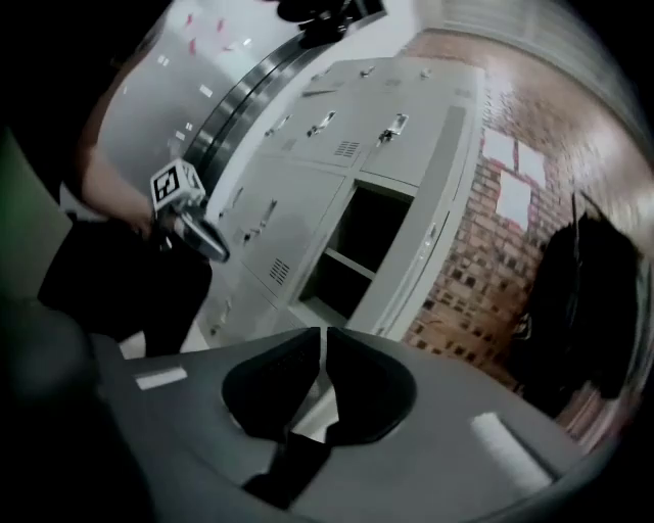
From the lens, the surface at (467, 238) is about 23.2in away.
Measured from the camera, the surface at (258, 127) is 25.8in away.
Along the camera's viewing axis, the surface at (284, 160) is 22.6in out.
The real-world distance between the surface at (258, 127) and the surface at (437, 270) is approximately 41.3in.
